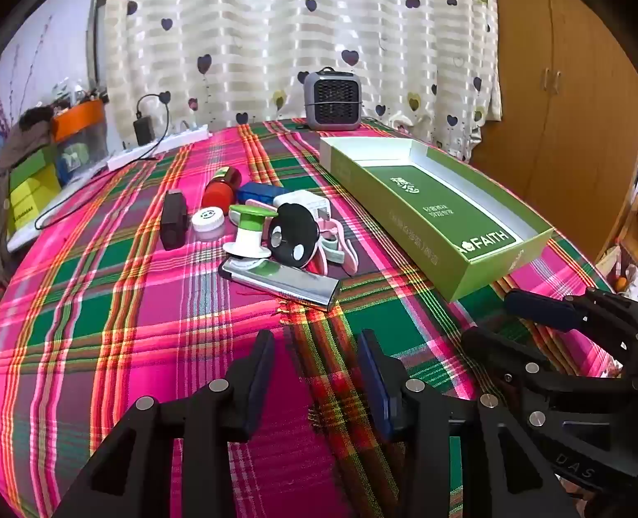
Pixel column 422, row 242 is at a depth of 0.161 m.
Pixel column 523, row 306 lies at a distance from pixel column 249, row 333 of about 0.171 m.
Between pixel column 523, row 306 and pixel column 496, row 106, the more distant from the lens is pixel column 496, row 106.
